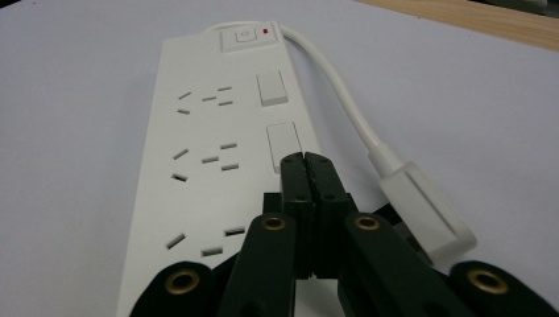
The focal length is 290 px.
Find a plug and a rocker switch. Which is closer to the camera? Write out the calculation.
Plug: pixel (427, 214), depth ≈ 9.9 cm
Rocker switch: pixel (284, 144), depth ≈ 13.4 cm
Comparison: 9.9 < 13.4
Closer: plug
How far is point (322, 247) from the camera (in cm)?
7.7
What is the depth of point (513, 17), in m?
0.261
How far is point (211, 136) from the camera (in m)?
0.142
